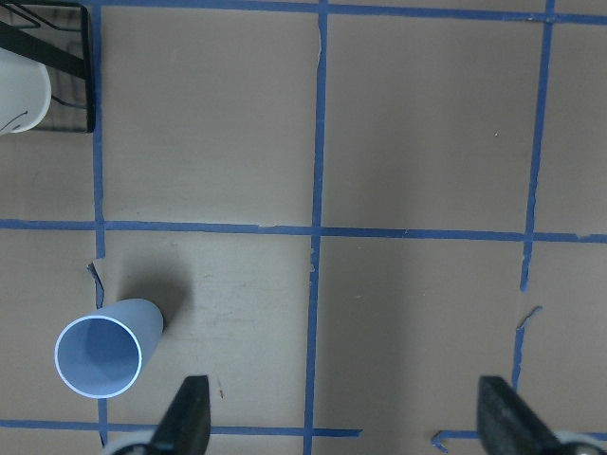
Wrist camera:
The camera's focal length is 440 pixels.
depth of pixel 455,15
(in centimeters) Digits only. Answer: 47.0
Camera distance of pixel 311,73, in centimeters? Digits only. Answer: 47.5
How far does the camera sit from pixel 469,152, in centimeters? Digits only. Answer: 48.6
What depth does the camera see pixel 315,49 at, in centimeters? Digits only. Answer: 47.2
please estimate depth for pixel 24,366
(in centimeters) Digits only. Answer: 51.0
Measure pixel 1,301 to pixel 315,49, straight line. (in centimeters) Digits only. Answer: 45.3
